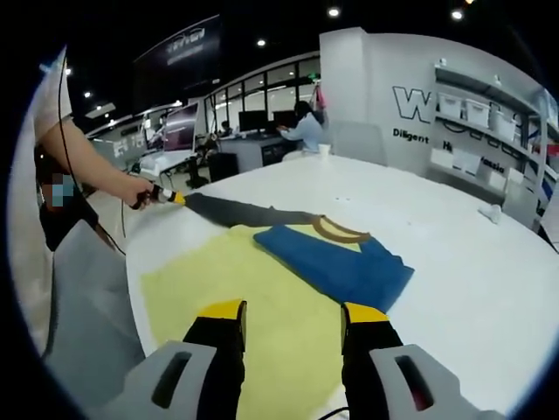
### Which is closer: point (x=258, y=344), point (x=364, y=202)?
Should be point (x=258, y=344).

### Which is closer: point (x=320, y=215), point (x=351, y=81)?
Should be point (x=320, y=215).

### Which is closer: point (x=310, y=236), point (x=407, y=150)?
Should be point (x=310, y=236).

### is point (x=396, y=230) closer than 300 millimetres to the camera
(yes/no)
no

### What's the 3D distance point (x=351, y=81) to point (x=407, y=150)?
Straight line: 1231 millimetres.

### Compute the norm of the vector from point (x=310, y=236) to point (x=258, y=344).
approx 241 millimetres

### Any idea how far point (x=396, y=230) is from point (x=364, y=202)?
Close to 157 millimetres.

